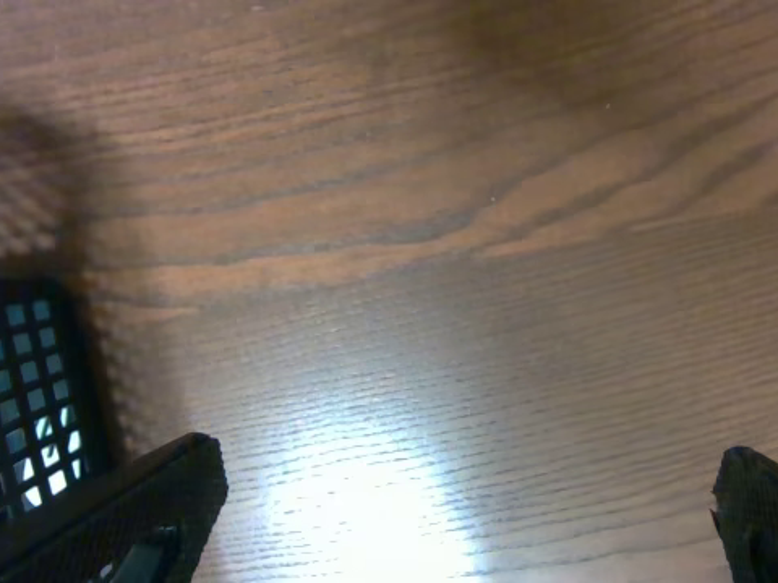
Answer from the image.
Relative to my gripper, is the black basket located at column 28, row 436 on the left or the right?
Left

Approach-axis distance from fingertips to the black basket located at column 28, row 436, please. (in cm) No need to be exact. Spell it out.
Ten centimetres

